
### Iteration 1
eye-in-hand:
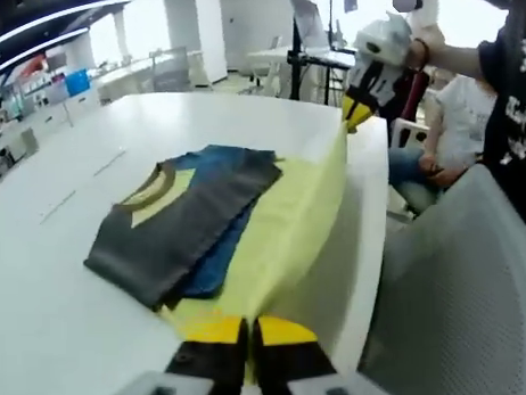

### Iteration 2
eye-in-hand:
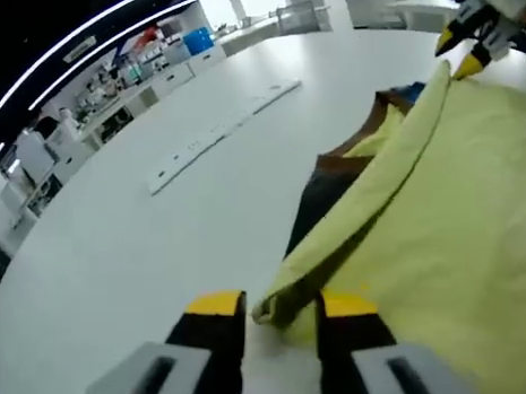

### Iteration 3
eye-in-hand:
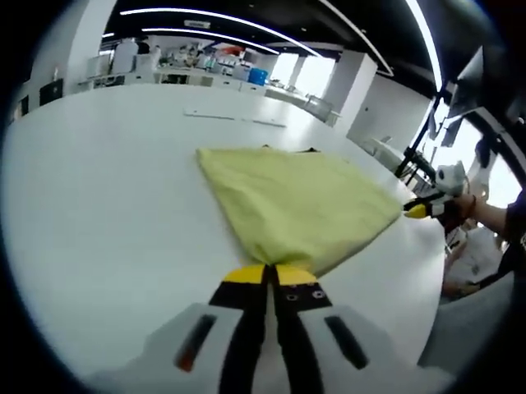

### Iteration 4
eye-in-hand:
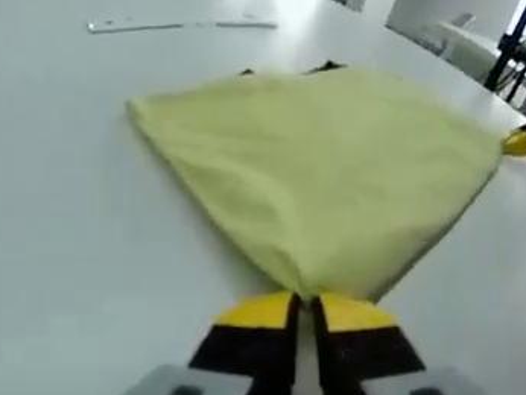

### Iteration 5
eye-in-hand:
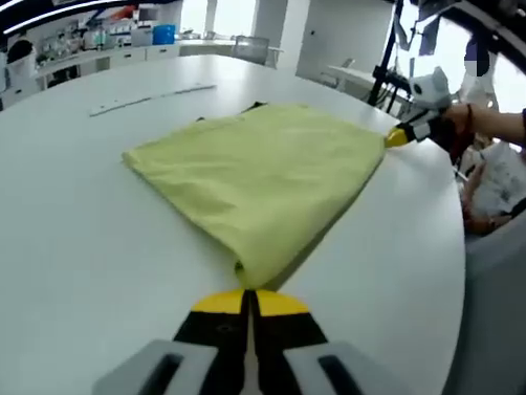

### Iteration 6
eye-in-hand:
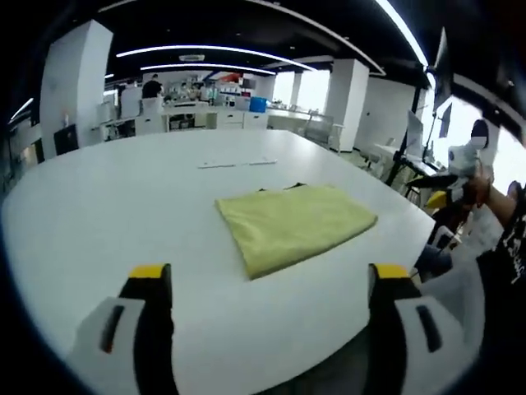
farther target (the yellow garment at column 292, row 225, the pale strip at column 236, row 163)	the pale strip
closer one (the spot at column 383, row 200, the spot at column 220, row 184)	the spot at column 220, row 184
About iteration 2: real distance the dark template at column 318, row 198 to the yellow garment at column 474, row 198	11.8 cm
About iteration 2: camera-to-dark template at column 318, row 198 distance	17.0 cm
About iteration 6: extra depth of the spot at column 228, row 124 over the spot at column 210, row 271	211.6 cm
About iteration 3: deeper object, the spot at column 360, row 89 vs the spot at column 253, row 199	the spot at column 360, row 89
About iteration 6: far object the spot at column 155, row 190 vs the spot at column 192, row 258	the spot at column 155, row 190
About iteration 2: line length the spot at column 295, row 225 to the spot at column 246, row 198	6.2 cm
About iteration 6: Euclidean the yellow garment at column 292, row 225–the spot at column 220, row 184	22.7 cm
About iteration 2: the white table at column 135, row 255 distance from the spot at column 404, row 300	23.6 cm
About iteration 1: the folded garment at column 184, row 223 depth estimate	31.3 cm
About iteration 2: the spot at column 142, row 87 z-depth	186.6 cm
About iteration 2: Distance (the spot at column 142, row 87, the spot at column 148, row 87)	7.1 cm
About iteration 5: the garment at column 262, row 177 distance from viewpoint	21.7 cm
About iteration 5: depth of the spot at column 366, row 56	367.9 cm
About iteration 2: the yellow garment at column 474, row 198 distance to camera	11.6 cm
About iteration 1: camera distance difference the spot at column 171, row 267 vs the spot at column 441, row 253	7.2 cm
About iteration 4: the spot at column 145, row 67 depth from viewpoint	27.7 cm
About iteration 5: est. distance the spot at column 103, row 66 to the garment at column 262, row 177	258.7 cm
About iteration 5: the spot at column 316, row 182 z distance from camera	22.2 cm
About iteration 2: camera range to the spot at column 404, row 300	10.1 cm
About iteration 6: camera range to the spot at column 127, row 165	48.1 cm
